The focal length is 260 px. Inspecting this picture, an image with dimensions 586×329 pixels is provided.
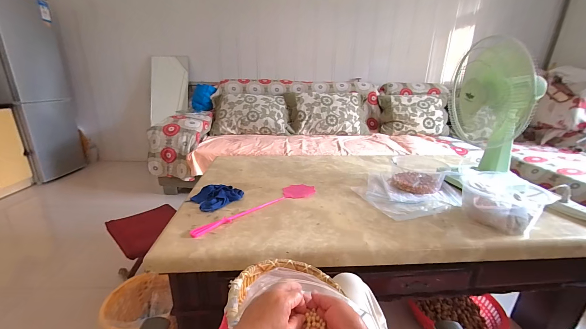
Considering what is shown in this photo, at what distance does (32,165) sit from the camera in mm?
2048

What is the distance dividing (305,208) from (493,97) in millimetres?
884

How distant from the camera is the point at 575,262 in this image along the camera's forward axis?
94.2cm

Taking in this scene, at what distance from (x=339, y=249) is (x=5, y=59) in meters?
2.51

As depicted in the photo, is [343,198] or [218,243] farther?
[343,198]

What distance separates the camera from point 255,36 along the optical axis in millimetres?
2593

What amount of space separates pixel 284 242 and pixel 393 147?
1.70 metres

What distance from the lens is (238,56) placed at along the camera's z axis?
8.649ft

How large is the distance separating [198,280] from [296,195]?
43.5cm

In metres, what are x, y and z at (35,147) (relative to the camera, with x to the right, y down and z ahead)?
(-2.032, -0.138, 2.027)

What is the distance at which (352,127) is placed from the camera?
8.182 ft

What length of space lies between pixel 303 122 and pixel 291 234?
1.75 meters

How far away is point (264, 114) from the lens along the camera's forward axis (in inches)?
91.05

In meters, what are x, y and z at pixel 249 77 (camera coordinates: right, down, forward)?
(-0.460, -0.915, 2.685)

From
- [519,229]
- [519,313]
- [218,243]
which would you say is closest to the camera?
[218,243]

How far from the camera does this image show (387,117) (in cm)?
259.1

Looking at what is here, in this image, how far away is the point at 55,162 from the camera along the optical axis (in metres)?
2.19

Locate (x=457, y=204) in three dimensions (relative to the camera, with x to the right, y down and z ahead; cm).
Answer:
(60.7, 14.6, 94.7)

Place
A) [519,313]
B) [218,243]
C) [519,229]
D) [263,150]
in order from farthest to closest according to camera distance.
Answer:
[263,150]
[519,313]
[519,229]
[218,243]

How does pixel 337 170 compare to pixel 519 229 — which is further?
pixel 337 170

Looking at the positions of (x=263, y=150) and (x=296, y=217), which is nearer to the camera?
(x=296, y=217)

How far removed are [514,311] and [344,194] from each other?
2.874 feet

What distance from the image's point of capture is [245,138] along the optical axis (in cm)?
217.7
